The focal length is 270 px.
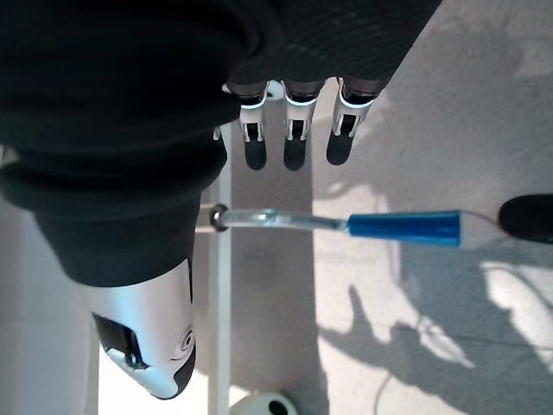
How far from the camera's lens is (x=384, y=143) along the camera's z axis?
1.634ft

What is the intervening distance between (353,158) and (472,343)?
0.361 m

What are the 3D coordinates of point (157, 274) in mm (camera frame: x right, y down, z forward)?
(-37, 19, 95)

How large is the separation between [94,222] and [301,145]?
0.141m

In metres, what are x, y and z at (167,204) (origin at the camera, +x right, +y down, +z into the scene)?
(-0.023, -0.004, 0.065)

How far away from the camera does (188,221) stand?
85mm

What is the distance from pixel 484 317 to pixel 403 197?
22.2 centimetres

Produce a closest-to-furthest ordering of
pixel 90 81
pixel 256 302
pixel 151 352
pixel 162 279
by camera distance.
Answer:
pixel 90 81
pixel 162 279
pixel 151 352
pixel 256 302

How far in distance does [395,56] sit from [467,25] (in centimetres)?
55.5

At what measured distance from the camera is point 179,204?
70mm

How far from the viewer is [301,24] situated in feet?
0.208

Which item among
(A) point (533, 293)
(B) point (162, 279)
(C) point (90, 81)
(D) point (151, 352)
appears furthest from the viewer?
(A) point (533, 293)

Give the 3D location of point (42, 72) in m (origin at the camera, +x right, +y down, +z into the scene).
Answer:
(-0.034, -0.023, 0.042)

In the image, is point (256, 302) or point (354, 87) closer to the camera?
point (354, 87)

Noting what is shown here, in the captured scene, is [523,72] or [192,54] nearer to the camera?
[192,54]

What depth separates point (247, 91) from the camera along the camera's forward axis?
0.418 ft

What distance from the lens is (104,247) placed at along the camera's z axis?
0.235 ft

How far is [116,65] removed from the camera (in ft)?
0.144

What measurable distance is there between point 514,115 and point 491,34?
5.59 inches

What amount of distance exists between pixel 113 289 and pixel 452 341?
525 mm

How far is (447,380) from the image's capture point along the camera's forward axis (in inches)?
17.25

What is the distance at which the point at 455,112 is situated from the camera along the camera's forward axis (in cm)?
45.1

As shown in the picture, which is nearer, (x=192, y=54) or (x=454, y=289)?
(x=192, y=54)
